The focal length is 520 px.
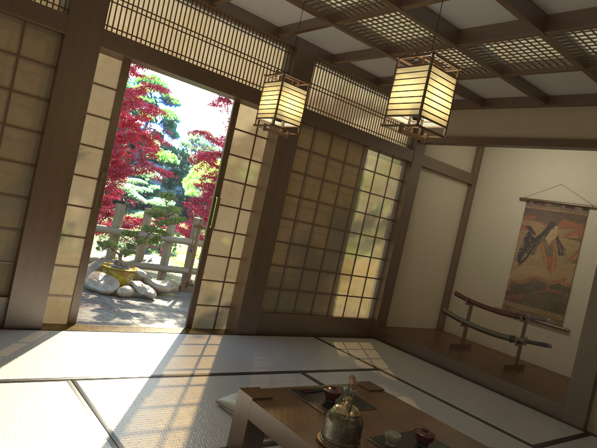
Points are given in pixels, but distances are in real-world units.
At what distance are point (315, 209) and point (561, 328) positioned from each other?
324 centimetres

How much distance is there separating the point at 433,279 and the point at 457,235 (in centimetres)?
73

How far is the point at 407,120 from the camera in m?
2.66

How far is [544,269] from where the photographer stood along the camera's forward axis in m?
6.33

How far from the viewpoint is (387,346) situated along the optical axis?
6.10 metres

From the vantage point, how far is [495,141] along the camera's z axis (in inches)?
220

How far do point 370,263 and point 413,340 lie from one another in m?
1.04

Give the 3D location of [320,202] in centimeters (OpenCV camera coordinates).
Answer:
(25, -24, 567)

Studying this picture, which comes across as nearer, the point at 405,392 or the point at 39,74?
the point at 39,74

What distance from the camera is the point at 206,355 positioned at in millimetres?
4242

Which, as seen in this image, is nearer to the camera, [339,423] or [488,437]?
[339,423]

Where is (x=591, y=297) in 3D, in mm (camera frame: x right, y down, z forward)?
(2593, 653, 4577)

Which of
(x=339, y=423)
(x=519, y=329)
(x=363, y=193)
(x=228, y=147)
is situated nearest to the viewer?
(x=339, y=423)

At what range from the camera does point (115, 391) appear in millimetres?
3146

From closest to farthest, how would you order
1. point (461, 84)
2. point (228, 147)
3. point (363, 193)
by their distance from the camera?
1. point (228, 147)
2. point (461, 84)
3. point (363, 193)

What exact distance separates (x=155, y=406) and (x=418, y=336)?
13.4 ft

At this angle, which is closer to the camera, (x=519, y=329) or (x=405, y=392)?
(x=405, y=392)

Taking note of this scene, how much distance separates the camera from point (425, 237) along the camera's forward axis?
6.86 m

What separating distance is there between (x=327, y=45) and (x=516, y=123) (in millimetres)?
2169

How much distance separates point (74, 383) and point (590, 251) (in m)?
5.57

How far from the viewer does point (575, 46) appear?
385 cm

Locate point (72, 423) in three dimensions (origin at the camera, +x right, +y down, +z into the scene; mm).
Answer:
(-1157, 1020, 2648)

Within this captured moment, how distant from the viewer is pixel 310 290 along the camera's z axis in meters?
5.77
